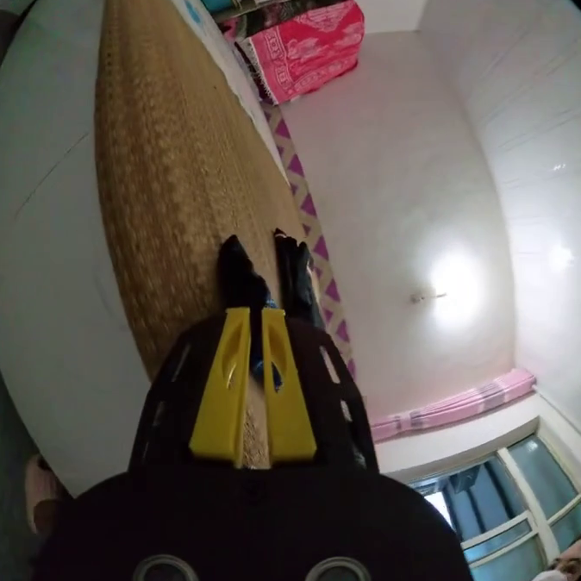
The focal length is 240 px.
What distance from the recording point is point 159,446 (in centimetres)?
5.4

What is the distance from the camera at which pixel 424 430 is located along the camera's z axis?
6.882 ft

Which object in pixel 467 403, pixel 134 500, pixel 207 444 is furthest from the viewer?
pixel 467 403

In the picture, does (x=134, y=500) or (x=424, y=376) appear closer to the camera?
(x=134, y=500)

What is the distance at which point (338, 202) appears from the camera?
223.8 cm

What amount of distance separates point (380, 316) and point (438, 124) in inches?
80.76

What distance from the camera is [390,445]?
2.08 m

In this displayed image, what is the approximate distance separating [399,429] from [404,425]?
0.07 meters

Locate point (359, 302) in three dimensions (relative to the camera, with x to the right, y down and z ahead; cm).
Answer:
(68.9, 11.8, 238.9)

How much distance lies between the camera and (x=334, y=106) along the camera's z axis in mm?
2017

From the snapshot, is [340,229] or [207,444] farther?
[340,229]

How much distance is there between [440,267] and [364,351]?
1152 mm

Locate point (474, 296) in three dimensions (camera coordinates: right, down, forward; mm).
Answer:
(1912, 34, 2130)

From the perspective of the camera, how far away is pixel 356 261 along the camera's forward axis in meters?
2.32

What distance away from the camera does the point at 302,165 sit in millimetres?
2215

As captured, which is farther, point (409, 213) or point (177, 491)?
point (409, 213)

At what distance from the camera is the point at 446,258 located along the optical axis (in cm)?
213.4

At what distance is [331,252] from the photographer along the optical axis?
2347 millimetres

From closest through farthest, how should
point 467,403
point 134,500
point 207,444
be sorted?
point 134,500 < point 207,444 < point 467,403

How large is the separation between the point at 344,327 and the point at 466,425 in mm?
1732

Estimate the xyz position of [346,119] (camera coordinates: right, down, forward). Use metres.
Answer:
(0.589, -1.665, 2.031)

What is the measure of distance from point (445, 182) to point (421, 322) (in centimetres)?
140.5

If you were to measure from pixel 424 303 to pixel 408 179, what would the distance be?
47.36 inches
